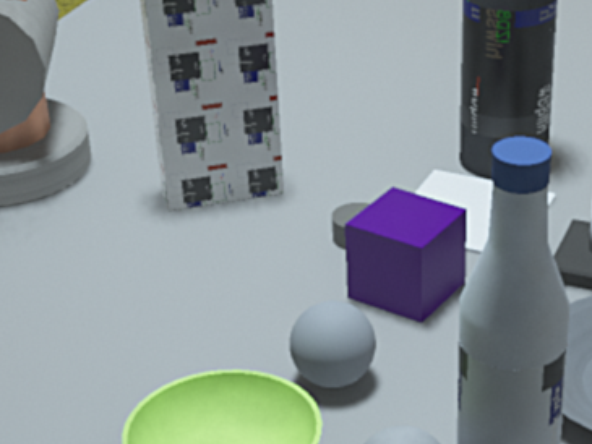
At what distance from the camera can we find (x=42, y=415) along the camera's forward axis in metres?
0.902

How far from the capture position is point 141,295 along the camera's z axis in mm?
1018

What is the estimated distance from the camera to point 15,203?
1.136m

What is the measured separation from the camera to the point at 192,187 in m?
1.116

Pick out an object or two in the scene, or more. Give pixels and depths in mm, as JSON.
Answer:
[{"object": "cube", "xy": [406, 253], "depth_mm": 949}]

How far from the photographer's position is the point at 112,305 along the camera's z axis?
3.311ft

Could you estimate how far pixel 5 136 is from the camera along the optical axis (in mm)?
1140
